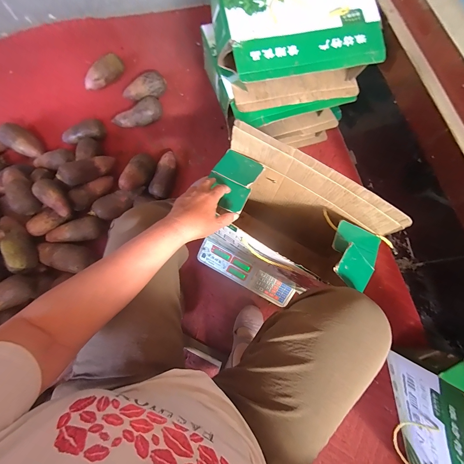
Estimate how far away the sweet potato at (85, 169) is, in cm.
76.6
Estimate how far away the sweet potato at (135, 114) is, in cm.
90.7
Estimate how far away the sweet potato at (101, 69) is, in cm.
90.1
